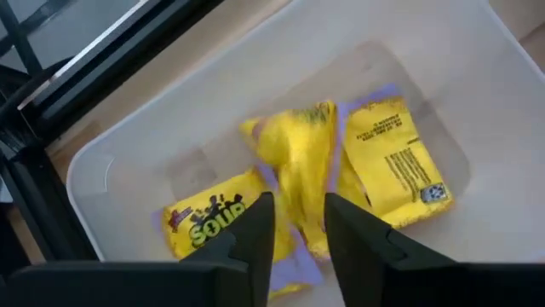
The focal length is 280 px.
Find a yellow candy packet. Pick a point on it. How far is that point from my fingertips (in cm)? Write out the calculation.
Where the fingertips would meet: at (300, 204), depth ≈ 11.0 cm
Yellow candy packet: at (410, 195), depth ≈ 14.6 cm
Forward = object depth - fingertip depth = 14.6 - 11.0 = 3.6 cm
Right of the fingertips ≈ 6.2 cm
Down from the fingertips ≈ 0.2 cm
Distance = √(forward² + right² + down²) = √(3.6² + 6.2² + 0.2²) = 7.2 cm
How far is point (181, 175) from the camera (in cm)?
18.6
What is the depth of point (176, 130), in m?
0.188
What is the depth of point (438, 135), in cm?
16.0
